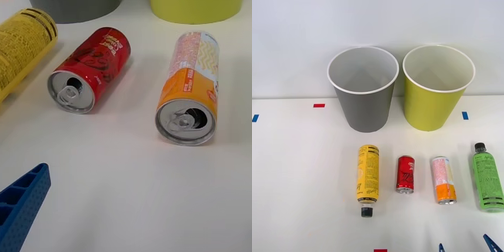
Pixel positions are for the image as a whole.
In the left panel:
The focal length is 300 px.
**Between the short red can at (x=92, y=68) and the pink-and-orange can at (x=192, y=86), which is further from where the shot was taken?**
The short red can

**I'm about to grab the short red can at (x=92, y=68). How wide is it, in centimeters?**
5.1 centimeters

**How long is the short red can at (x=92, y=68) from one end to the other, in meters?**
0.111 meters

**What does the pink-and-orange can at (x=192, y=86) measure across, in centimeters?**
4.8 centimeters

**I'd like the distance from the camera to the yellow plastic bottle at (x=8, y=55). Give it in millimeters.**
328 millimeters

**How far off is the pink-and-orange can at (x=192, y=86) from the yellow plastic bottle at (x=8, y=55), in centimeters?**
20.8 centimeters

